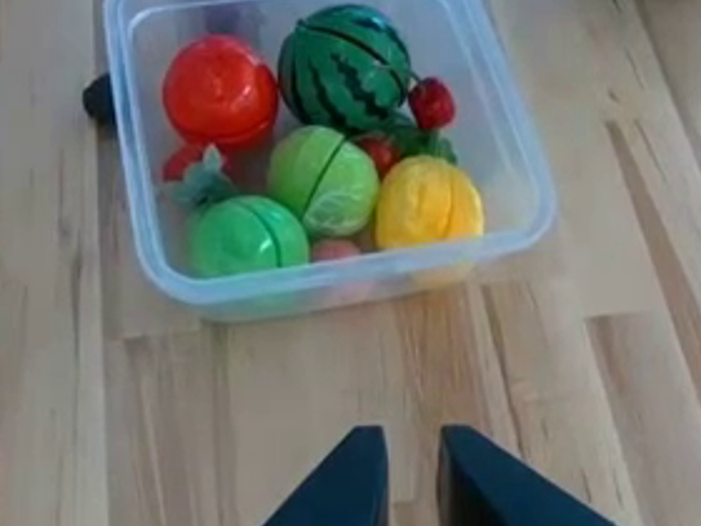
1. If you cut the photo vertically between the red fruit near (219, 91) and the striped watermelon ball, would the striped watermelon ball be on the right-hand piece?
yes
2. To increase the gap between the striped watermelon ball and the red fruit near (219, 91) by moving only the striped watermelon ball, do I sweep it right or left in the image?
right
